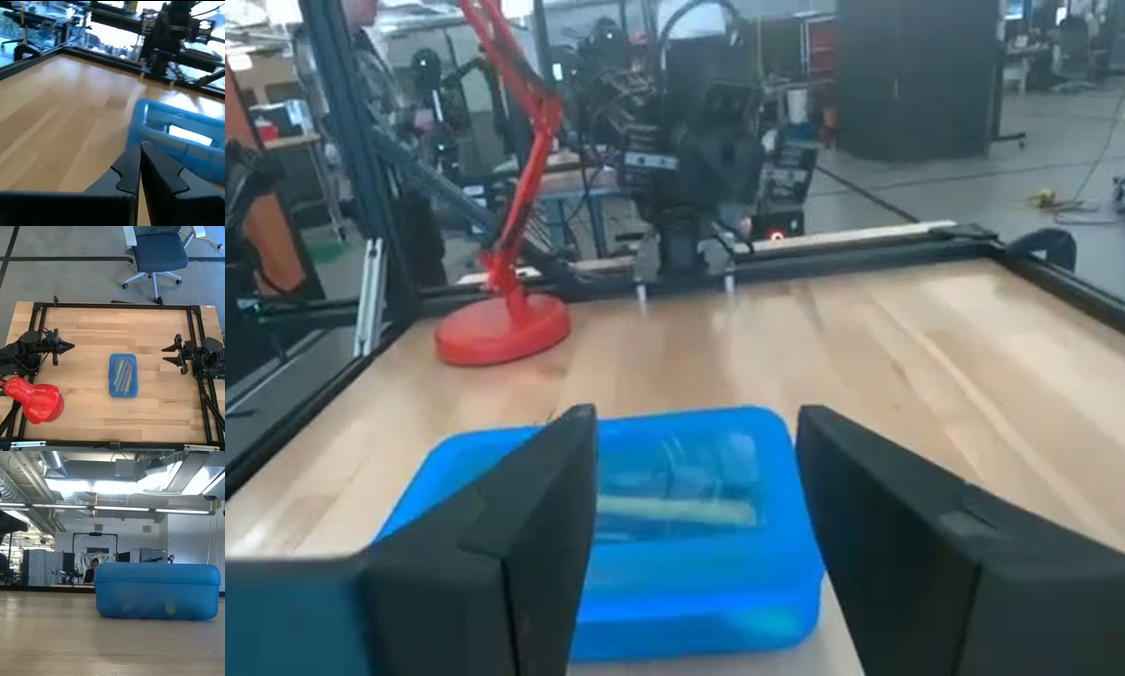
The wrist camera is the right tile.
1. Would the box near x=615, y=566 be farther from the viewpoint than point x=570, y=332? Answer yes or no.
No
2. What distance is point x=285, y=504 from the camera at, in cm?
41.6
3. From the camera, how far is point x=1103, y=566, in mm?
55
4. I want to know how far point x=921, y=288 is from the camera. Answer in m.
0.673
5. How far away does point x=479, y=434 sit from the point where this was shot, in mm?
373
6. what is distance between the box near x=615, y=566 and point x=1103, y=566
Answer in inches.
9.1
